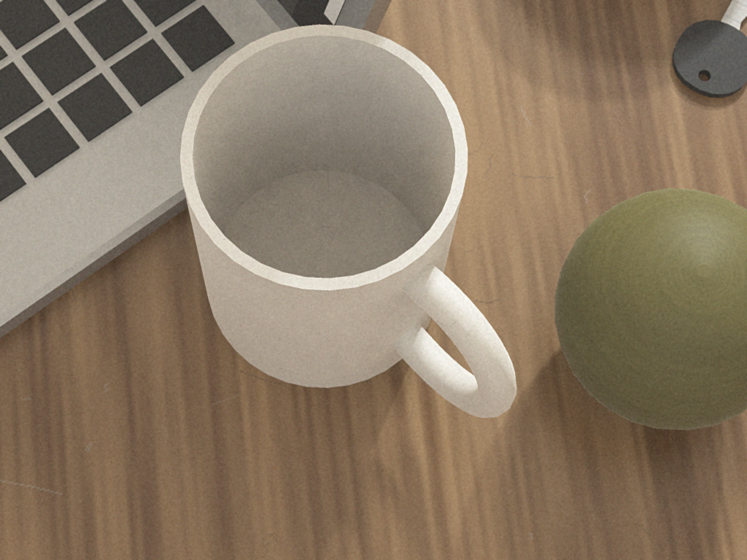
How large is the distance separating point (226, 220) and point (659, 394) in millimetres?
138

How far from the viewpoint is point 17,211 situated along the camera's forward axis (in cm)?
45.8

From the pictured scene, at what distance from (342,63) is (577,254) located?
0.270ft

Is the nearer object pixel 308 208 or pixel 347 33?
pixel 347 33

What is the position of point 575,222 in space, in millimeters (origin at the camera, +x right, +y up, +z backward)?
(61, 18, -476)

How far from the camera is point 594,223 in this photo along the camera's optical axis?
0.430 metres

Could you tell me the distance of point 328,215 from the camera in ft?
1.541

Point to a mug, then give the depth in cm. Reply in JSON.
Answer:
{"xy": [335, 201], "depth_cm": 47.1}

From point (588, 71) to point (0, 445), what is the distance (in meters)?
0.212

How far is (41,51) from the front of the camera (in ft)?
1.554

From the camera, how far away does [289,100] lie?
0.423m

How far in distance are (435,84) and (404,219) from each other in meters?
0.088

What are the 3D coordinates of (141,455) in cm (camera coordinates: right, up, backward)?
(-6.6, -5.0, -44.9)

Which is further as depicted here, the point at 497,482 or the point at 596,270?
the point at 497,482

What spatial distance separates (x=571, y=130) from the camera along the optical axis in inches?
19.12

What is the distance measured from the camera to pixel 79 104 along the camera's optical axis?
1.538ft

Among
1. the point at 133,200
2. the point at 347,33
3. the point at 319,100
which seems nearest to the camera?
the point at 347,33

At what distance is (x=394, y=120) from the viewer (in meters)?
0.425

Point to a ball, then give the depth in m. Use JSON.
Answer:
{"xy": [659, 309], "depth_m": 0.401}
